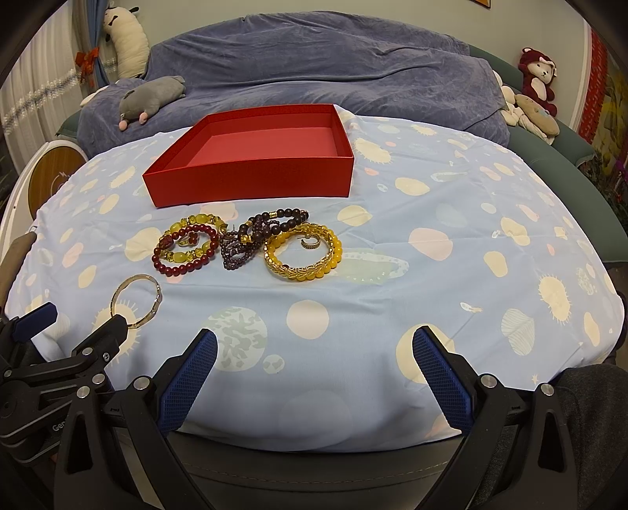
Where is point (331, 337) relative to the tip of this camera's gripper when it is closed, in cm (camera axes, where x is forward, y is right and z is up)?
(3.1, 1.0, -1.3)

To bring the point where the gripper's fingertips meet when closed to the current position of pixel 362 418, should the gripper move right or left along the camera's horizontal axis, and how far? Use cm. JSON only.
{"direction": "right", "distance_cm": 2.7}

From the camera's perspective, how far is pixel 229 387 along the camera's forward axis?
0.136m

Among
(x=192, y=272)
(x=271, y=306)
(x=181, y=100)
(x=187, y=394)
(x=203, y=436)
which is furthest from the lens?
(x=181, y=100)

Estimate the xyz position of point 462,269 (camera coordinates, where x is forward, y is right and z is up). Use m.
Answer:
(0.197, 0.137, -0.005)

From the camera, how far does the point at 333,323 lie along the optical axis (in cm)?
16.7

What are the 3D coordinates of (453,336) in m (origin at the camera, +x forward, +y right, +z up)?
(0.155, 0.103, -0.054)

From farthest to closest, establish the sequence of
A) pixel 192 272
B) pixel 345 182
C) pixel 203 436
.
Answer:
pixel 345 182 → pixel 192 272 → pixel 203 436

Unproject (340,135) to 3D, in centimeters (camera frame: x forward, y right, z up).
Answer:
(29.3, 3.4, 17.2)

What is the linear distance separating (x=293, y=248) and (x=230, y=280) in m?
0.061

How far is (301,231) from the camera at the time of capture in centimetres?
22.3

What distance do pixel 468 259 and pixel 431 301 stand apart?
7.4 centimetres

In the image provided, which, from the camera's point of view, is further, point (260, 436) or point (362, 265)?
point (362, 265)

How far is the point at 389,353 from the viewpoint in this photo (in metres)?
0.152

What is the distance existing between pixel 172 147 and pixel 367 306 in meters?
0.325

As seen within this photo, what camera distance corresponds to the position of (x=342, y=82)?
1008 millimetres

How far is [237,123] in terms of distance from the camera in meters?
0.388

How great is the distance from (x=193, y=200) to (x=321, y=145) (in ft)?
0.696

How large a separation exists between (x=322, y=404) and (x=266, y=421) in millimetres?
37

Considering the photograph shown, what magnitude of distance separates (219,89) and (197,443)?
1496 millimetres

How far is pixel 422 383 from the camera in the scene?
0.449 ft

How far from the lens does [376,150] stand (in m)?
0.338

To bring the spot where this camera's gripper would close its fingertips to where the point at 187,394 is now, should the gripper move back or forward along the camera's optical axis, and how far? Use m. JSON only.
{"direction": "back", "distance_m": 0.054}

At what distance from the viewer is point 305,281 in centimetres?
19.1

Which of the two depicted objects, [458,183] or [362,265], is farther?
[458,183]

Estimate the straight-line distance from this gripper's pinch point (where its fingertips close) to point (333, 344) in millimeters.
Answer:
35

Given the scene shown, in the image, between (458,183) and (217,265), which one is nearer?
(217,265)
